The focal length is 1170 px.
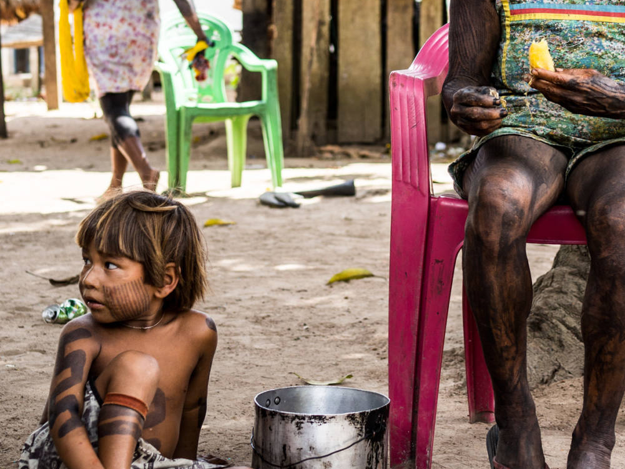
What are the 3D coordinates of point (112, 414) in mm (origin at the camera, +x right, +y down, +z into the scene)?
(-351, 315, 2149)

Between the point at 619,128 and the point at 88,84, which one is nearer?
the point at 619,128

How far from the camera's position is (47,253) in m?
5.28

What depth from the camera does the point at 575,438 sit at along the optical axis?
2314 millimetres

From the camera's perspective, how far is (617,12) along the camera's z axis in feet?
8.10

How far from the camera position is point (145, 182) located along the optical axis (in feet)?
20.3

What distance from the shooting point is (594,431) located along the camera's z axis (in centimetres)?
230

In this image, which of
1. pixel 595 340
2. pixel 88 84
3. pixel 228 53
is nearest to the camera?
pixel 595 340

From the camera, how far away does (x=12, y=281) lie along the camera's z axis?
15.4 ft

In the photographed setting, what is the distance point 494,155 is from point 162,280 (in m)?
0.73

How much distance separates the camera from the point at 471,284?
7.64 ft

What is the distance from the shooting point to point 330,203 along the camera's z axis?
6.66 metres

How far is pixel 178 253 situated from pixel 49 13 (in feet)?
37.6

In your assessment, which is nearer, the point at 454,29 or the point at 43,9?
the point at 454,29

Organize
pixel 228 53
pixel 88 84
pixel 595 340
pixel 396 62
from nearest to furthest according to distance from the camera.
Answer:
pixel 595 340 → pixel 228 53 → pixel 396 62 → pixel 88 84

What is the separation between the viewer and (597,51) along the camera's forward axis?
249 centimetres

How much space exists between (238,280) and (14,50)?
2295 cm

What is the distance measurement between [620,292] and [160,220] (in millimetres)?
891

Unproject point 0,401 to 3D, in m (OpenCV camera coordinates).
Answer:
(-0.80, 0.43, 3.16)

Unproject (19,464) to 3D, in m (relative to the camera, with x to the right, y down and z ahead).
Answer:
(-0.54, 0.42, 2.28)

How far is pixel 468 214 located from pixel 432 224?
15 cm

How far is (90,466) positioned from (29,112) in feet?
46.9

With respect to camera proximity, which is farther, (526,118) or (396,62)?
(396,62)
